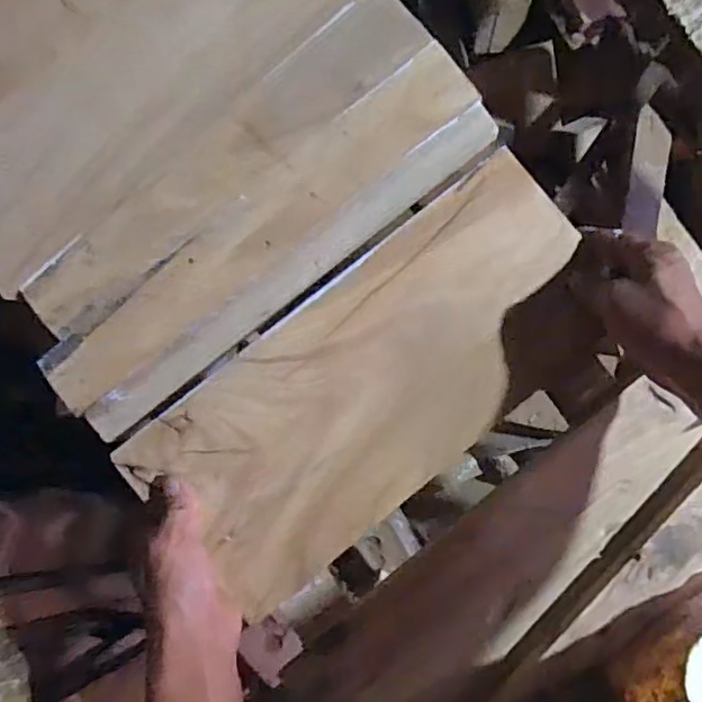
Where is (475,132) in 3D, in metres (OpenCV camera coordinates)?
(0.099, -0.171, 0.519)

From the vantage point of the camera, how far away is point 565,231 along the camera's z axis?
0.507 metres

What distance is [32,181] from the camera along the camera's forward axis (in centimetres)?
54.3

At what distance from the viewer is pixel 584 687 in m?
0.491

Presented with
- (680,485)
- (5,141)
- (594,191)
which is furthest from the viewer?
(594,191)

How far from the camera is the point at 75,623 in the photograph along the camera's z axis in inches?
42.88

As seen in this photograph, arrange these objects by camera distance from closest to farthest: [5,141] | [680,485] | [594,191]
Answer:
[680,485], [5,141], [594,191]

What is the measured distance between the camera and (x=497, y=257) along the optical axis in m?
0.508

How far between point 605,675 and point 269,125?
50.8cm

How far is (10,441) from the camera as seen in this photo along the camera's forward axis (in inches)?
40.10

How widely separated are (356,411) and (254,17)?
31.8cm

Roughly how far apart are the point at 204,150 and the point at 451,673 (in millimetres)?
461

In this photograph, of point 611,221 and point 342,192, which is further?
point 611,221

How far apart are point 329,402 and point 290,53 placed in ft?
0.899

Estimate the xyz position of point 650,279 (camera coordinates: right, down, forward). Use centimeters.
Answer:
(20.6, -4.8, 43.9)

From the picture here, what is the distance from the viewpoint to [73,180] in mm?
542

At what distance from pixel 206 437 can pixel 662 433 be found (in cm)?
35.6

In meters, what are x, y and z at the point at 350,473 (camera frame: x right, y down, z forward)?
(0.001, 0.096, 0.508)

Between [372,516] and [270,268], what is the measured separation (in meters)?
0.211

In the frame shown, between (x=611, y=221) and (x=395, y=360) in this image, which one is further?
(x=611, y=221)

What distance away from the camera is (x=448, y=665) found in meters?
0.511

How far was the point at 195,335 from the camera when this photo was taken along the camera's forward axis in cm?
52.2

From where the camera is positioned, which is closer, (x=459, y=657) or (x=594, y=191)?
(x=459, y=657)
